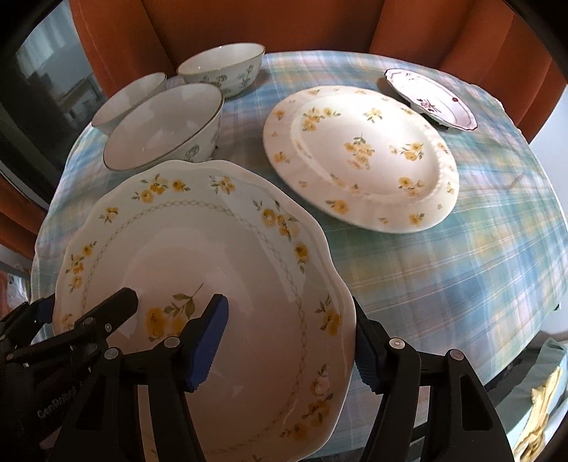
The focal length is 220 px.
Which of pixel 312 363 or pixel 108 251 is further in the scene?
pixel 108 251

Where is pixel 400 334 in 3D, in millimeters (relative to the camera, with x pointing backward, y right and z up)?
(-144, 92, -71)

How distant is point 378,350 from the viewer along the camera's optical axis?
2.59 inches

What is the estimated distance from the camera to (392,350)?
65 millimetres

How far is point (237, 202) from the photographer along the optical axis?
0.380 ft

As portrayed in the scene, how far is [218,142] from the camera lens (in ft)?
0.735

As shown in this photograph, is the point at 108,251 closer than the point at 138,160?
Yes

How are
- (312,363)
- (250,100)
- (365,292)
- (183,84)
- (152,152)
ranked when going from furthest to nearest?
(183,84) > (250,100) > (152,152) > (365,292) > (312,363)

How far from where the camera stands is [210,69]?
240 millimetres

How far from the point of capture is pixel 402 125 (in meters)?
0.201

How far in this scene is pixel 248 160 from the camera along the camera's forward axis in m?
0.210

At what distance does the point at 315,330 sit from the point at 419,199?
14.0cm

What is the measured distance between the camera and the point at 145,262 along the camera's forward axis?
0.125 m

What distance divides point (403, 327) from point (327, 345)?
3.91 inches

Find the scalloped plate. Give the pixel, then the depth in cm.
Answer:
[213,256], 12.5 cm

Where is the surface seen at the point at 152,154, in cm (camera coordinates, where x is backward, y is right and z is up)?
(-18.8, -13.7, 9.5)

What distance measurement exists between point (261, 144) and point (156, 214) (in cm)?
14.2

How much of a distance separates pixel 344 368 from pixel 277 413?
0.048m
